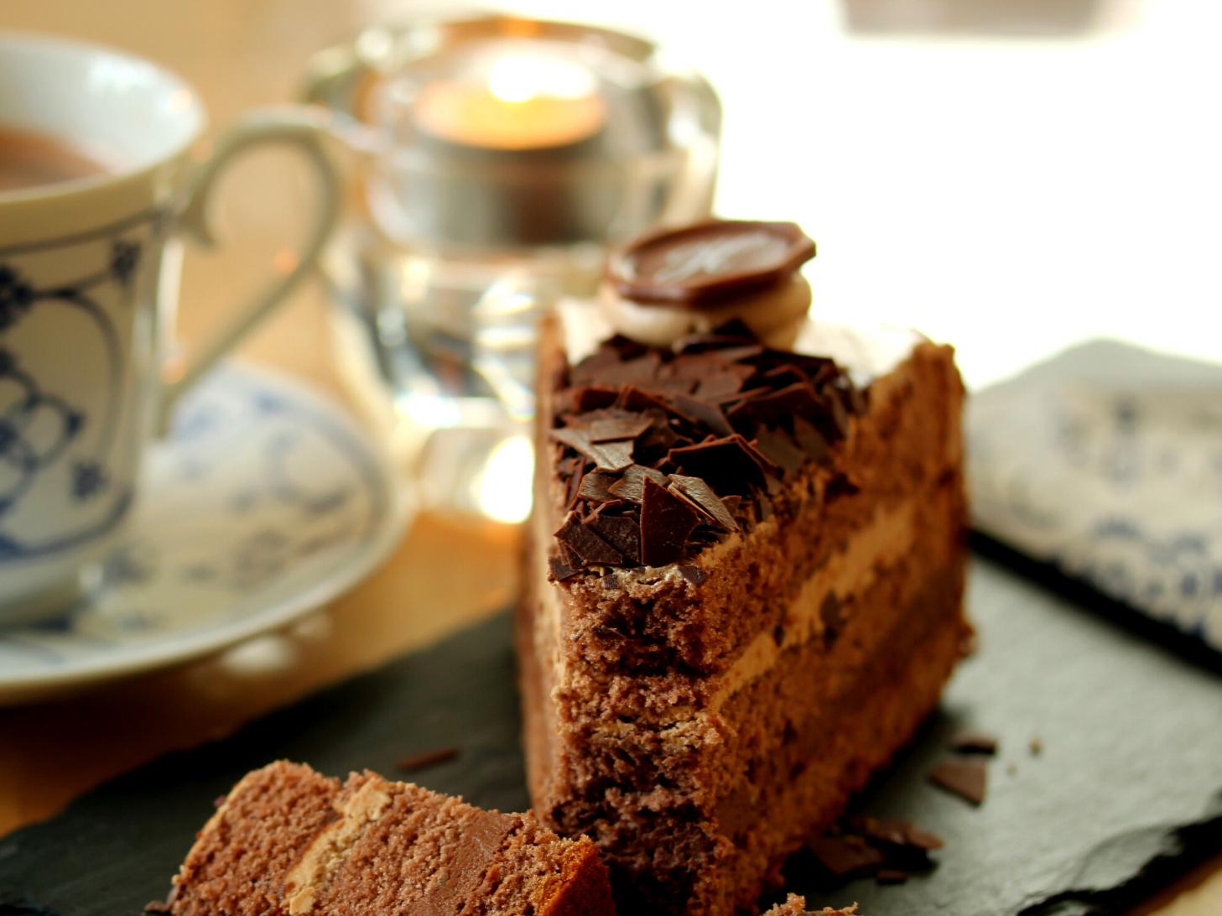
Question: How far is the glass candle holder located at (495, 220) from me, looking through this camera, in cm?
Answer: Roughly 42.2 cm.

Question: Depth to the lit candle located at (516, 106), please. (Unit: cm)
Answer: Roughly 42.6 cm.

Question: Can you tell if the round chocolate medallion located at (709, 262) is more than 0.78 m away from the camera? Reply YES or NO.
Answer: NO.

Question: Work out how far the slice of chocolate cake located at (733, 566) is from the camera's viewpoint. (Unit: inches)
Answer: Roughly 12.6 in.

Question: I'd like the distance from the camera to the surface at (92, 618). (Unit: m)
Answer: Roughly 0.387 m.

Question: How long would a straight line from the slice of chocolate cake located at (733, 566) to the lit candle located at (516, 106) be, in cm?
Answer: Roughly 13.5 cm.

